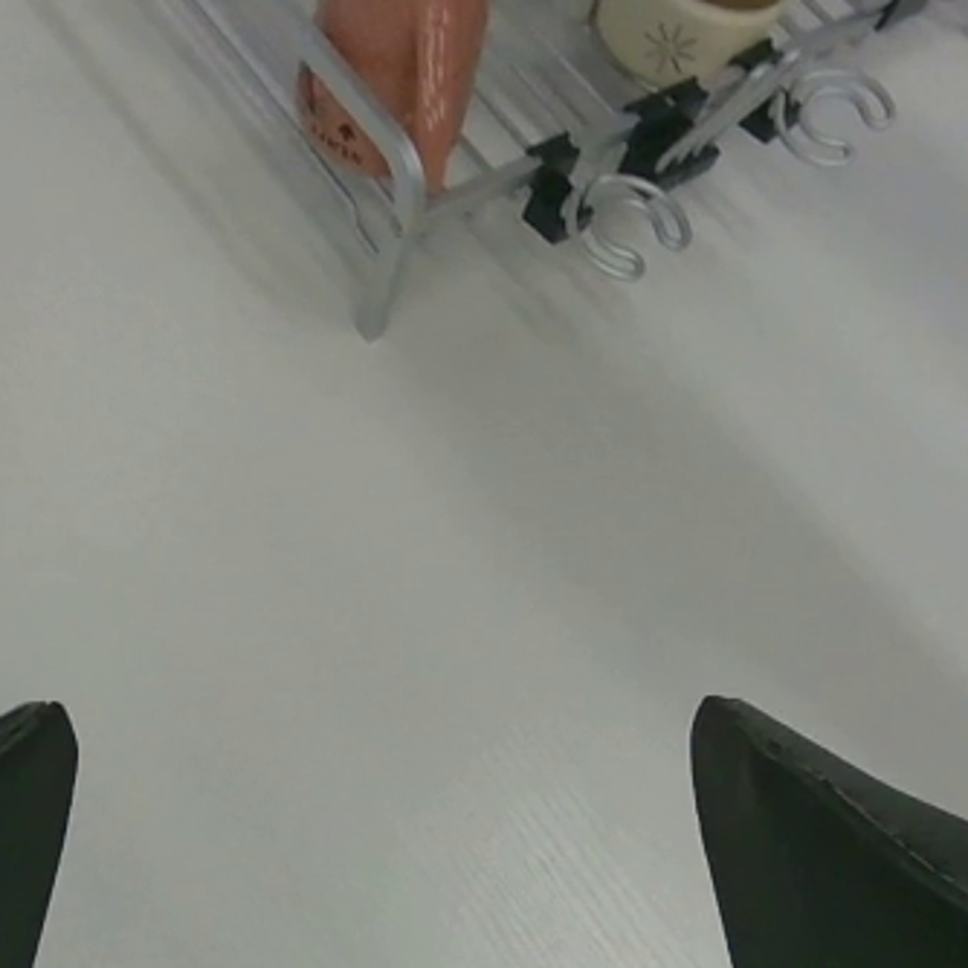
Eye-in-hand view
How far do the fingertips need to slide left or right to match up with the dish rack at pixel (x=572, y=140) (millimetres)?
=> right: 73 millimetres
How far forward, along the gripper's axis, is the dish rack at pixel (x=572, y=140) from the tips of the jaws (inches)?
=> 13.0 inches
